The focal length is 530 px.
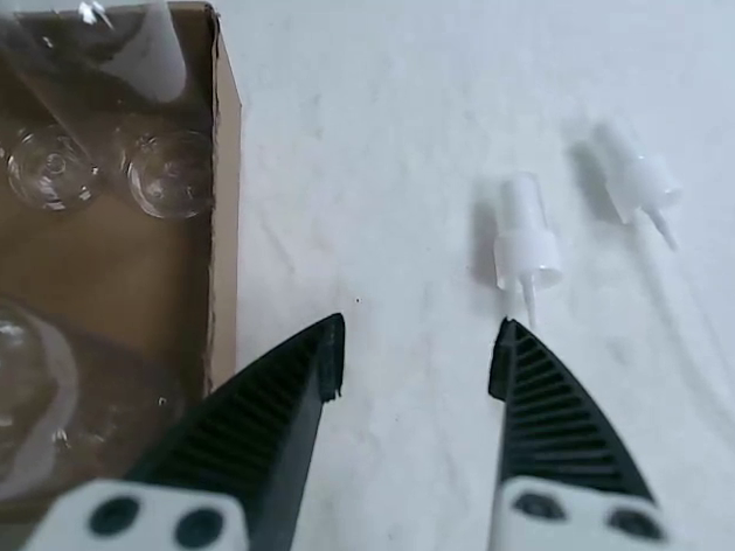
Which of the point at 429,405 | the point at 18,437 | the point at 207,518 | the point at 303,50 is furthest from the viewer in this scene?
the point at 303,50

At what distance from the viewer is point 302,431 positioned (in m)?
0.10

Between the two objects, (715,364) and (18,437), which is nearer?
(18,437)

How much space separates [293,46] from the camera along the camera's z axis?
9.28 inches

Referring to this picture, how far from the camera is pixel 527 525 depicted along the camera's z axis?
0.240ft

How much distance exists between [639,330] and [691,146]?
8.9 cm

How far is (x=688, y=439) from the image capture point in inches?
7.03

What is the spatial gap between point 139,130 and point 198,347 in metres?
0.09

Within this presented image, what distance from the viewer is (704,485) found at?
0.17 metres

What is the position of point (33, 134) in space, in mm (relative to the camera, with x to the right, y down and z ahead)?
(-127, -53, 203)

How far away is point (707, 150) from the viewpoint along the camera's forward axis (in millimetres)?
221

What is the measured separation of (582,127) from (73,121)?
0.19 meters

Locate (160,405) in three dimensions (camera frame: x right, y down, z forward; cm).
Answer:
(-6.9, 4.3, 17.8)

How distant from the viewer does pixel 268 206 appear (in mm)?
207

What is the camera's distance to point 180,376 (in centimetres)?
18.2

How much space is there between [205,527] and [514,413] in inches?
2.29

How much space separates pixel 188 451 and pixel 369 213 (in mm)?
133

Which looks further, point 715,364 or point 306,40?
point 306,40

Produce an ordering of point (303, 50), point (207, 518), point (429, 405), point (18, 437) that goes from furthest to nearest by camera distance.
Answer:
point (303, 50) > point (429, 405) > point (18, 437) > point (207, 518)

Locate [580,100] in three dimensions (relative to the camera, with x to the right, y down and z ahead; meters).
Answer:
(0.093, -0.076, 0.229)

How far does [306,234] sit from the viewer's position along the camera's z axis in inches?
7.98

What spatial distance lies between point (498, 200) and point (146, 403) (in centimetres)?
14.9

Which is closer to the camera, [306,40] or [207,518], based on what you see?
[207,518]
